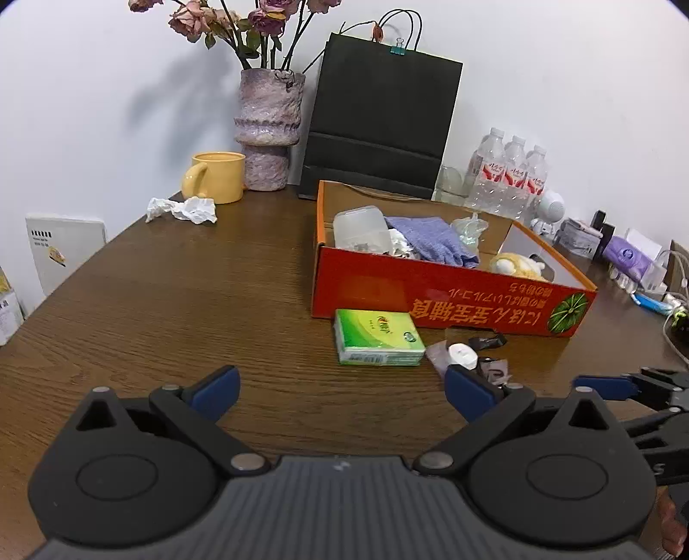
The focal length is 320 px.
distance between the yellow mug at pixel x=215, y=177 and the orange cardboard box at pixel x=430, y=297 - 0.397m
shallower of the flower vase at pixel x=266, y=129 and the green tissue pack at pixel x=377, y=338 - The green tissue pack
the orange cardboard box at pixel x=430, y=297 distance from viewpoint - 0.281m
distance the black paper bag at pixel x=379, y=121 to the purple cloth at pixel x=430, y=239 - 0.266m
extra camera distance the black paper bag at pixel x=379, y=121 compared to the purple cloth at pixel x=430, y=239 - 0.105m
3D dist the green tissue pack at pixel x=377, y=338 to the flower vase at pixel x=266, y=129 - 0.460m
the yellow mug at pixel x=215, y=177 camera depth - 0.477m
